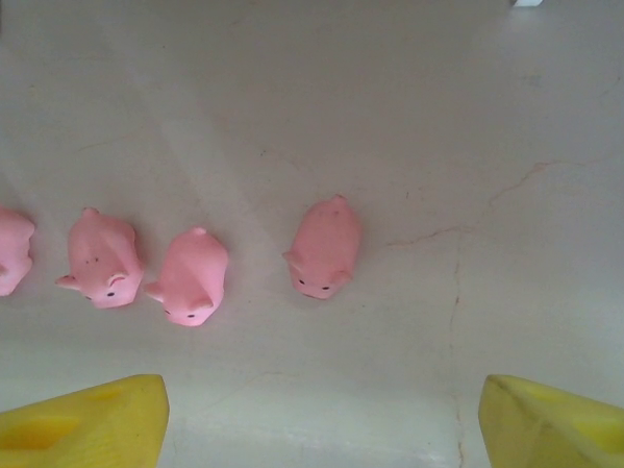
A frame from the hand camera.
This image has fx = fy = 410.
Q1. How far away along the pointing direction is the end pig from the gripper fingertips (cm)? Format: JSON
A1. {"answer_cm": 9.3}

